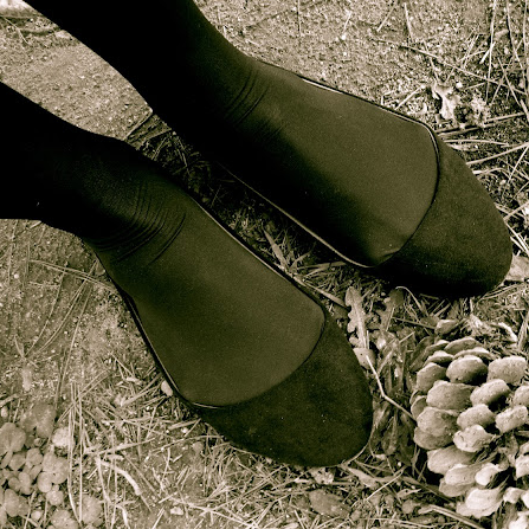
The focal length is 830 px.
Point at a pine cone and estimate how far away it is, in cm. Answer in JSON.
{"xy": [500, 437], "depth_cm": 41.5}
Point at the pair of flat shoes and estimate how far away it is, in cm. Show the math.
Position in the image: (279, 322)
Edges: (187, 404), (446, 148)
Span in the image = √((446 - 187)² + (404 - 148)²) = 364 px
True span ≈ 19.3 cm
Distance from the camera = focal length · true span / span in the image = 830 · 19.3 / 364 = 44.0 cm
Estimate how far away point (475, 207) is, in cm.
44.9
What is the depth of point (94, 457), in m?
0.47
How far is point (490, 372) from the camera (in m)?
0.41
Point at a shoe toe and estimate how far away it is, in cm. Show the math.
Position in the image: (305, 410)
Edges: (236, 443), (365, 381)
Span in the image = √((365 - 236)² + (443 - 381)²) = 143 px
True span ≈ 7.6 cm
Distance from the camera = focal length · true span / span in the image = 830 · 7.6 / 143 = 44.1 cm
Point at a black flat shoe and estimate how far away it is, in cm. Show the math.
Position in the image: (236, 334)
Edges: (131, 156), (349, 457)
Span in the image = √((349 - 131)² + (457 - 156)²) = 372 px
True span ≈ 19.6 cm
Distance from the camera = focal length · true span / span in the image = 830 · 19.6 / 372 = 43.7 cm
